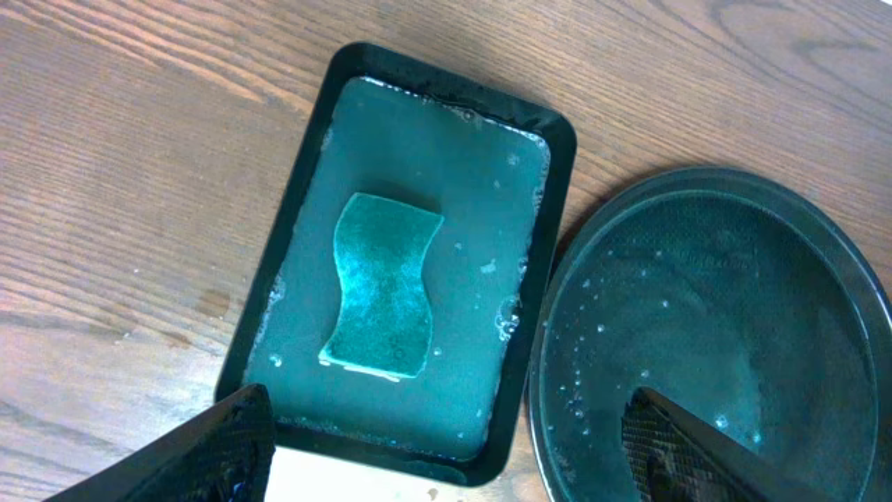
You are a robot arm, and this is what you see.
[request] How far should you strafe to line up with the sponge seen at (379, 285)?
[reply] About 4.6 centimetres left, I think.
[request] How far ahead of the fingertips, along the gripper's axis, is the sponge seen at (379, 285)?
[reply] It's 19.1 centimetres.
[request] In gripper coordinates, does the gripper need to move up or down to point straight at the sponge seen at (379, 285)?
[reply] You'd move down.
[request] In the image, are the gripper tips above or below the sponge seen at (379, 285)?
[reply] In the image, the gripper tips are below the sponge seen at (379, 285).
